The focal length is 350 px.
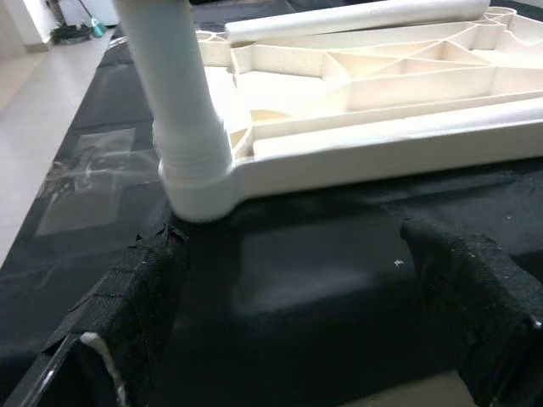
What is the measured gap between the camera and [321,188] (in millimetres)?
196

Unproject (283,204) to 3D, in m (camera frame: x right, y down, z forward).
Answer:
(0.005, 0.000, 0.188)

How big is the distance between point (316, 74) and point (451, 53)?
0.386ft

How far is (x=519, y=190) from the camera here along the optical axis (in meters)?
0.193

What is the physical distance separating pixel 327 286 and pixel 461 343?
88 millimetres

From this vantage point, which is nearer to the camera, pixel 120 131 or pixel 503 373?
pixel 503 373

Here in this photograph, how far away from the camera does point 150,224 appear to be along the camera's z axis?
0.185 metres

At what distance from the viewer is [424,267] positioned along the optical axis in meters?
0.092

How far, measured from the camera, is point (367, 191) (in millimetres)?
193

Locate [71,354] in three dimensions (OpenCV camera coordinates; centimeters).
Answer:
(-3.3, 2.4, 5.6)

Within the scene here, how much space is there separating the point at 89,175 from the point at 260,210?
4.86 inches

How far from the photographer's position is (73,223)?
0.193m

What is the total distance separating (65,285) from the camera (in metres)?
0.162

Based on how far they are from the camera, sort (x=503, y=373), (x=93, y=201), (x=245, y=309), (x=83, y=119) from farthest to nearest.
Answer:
(x=83, y=119) > (x=93, y=201) > (x=245, y=309) > (x=503, y=373)

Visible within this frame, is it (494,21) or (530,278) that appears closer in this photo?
(530,278)

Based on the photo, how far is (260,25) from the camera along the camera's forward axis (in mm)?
333

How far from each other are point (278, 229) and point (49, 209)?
13.8cm
